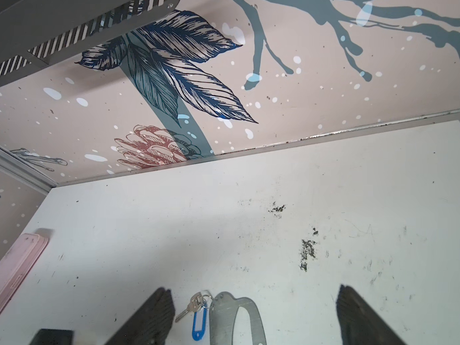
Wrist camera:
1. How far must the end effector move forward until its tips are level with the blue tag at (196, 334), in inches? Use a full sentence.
Projected onto the approach axis, the distance from the fingertips to the blue tag at (196, 334) comes to 5.6 inches.
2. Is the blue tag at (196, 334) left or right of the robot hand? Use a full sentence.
From the hand's current position, the blue tag at (196, 334) is to the left.
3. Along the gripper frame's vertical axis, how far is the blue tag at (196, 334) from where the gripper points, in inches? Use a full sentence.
The gripper's vertical error to the blue tag at (196, 334), expressed in its own frame, is 11.1 inches down.
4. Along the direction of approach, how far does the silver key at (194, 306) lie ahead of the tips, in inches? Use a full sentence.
For the fingertips to be even with the silver key at (194, 306), the arm must advance 7.0 inches.
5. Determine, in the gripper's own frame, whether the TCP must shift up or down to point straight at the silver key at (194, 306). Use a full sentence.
In the end effector's frame, the vertical direction toward the silver key at (194, 306) is down.
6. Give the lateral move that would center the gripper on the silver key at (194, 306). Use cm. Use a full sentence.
Relative to the jaws, the side-to-side position of the silver key at (194, 306) is 10.1 centimeters left.
